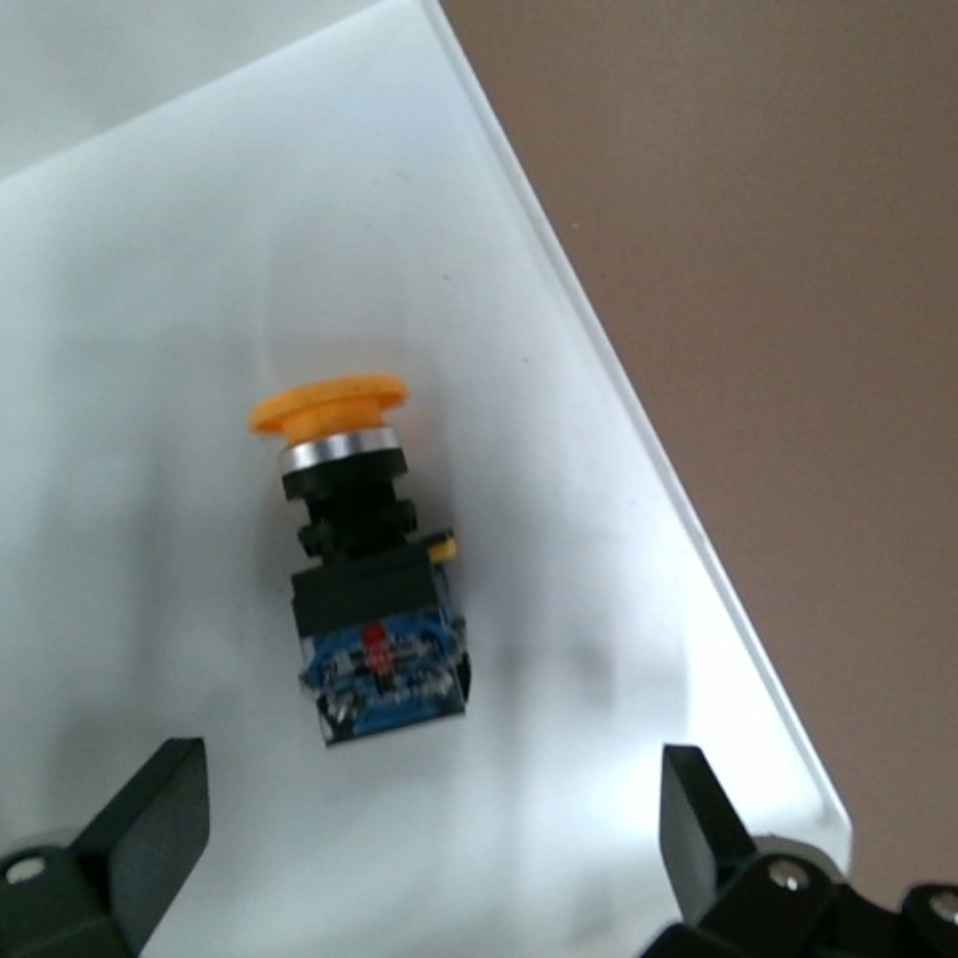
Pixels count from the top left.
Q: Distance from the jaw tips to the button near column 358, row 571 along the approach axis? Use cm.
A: about 3.0 centimeters
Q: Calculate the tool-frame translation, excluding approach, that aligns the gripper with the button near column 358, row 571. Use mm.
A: left 22 millimeters, up 35 millimeters
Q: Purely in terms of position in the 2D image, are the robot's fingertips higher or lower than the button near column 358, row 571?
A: lower
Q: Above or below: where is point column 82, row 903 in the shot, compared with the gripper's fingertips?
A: below
